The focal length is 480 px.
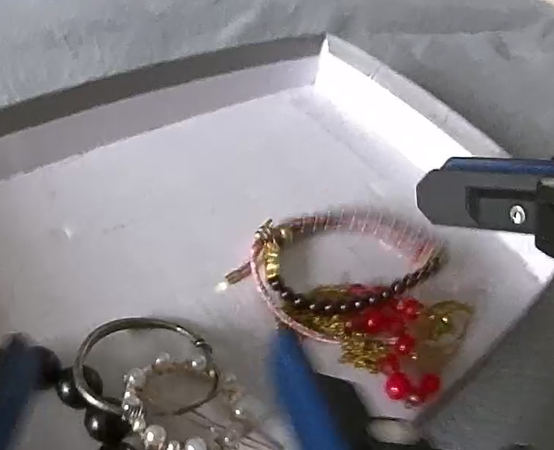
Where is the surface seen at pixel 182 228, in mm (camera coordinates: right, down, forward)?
(-39, 1, 197)

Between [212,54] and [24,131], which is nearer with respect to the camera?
[24,131]

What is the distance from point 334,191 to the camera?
23.0cm

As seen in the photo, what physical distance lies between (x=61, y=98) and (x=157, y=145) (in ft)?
0.178

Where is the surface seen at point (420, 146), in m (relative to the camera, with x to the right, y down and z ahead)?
(0.081, -0.042, 0.256)

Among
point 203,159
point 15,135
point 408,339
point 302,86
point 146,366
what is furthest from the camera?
point 302,86

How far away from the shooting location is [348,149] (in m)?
0.255

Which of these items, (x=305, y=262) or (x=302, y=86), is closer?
(x=305, y=262)

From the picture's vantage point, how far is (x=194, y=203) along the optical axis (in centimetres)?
20.8

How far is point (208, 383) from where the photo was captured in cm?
14.3

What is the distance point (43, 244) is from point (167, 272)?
0.053m

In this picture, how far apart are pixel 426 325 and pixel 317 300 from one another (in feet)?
0.141

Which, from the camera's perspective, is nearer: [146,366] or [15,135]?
[146,366]

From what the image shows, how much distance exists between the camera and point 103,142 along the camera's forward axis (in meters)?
0.223

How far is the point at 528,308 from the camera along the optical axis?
0.201 meters

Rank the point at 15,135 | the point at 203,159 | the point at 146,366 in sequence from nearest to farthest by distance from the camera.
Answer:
the point at 146,366
the point at 15,135
the point at 203,159

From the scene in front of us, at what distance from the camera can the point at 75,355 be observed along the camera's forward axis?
0.148m

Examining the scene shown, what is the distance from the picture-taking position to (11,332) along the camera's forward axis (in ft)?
0.485

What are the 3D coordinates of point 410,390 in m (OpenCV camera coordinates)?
(0.049, 0.057, 0.158)

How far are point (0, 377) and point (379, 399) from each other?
0.400 ft

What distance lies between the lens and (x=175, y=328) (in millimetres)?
161

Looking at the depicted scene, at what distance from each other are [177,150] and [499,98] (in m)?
0.280

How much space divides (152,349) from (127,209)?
69 mm
